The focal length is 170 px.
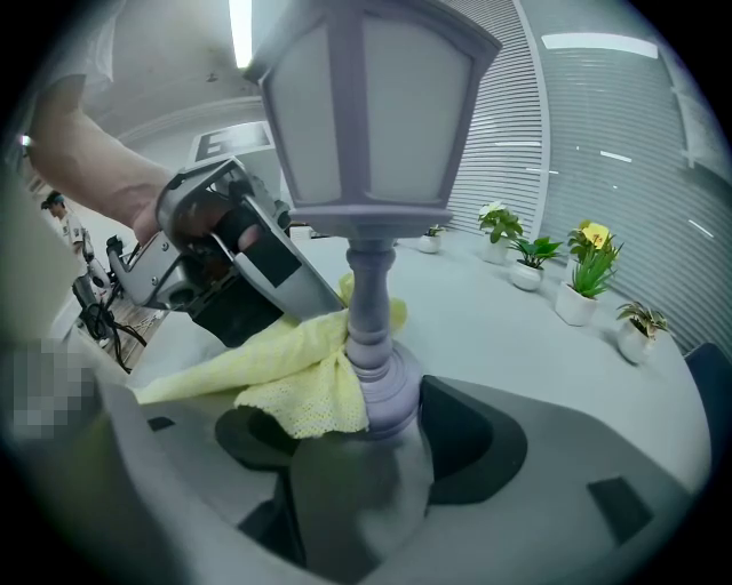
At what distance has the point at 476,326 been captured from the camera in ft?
0.562

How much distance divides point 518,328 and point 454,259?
25.4cm

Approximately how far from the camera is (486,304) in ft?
0.687

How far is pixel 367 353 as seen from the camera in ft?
0.254

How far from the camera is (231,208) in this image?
82 millimetres

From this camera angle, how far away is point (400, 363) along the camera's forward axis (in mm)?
93

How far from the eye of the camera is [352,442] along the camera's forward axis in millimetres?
80

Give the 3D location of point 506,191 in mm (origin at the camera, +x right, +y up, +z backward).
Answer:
(601, 425, -546)

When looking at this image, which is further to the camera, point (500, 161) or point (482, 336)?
point (500, 161)

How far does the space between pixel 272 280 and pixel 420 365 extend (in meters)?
0.124

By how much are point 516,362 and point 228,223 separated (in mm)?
248

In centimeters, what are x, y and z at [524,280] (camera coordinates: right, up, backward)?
(27.6, 1.9, -23.4)

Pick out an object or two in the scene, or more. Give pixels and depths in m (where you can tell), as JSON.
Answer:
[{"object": "cloth", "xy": [286, 371], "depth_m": 0.080}, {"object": "shade", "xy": [372, 107]}]

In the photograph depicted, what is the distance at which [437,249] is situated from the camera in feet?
1.354

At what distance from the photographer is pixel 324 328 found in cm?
9.0

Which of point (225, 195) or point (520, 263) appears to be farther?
point (520, 263)

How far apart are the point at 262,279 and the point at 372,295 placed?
5.7 centimetres

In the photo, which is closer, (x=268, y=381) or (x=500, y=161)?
(x=268, y=381)
